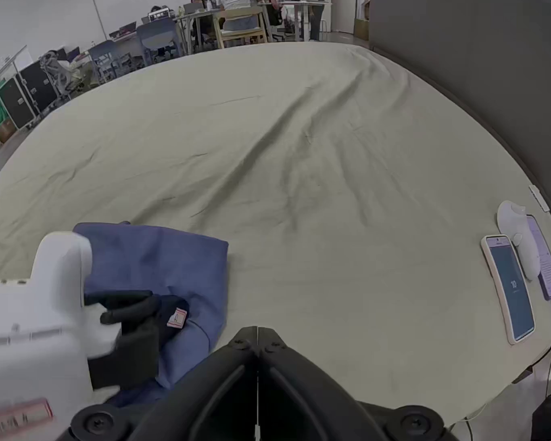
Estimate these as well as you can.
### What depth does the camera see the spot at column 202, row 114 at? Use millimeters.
461

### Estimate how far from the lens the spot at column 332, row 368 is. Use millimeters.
177

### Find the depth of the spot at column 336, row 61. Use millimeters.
709

